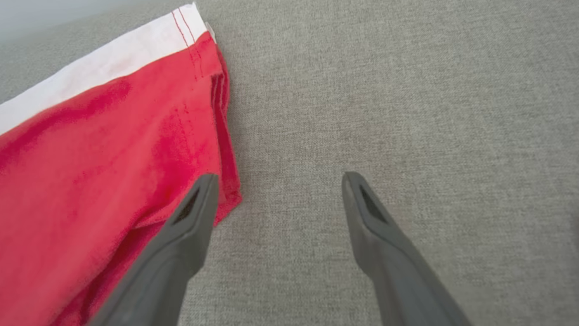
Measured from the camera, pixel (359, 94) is 0.15 m away.
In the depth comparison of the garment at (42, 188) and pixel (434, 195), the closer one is pixel (434, 195).
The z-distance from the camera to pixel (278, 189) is 0.14 m.
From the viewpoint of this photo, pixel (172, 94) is 0.17 m away.
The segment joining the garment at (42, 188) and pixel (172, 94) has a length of 0.08 m.
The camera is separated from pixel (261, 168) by 0.15 m.
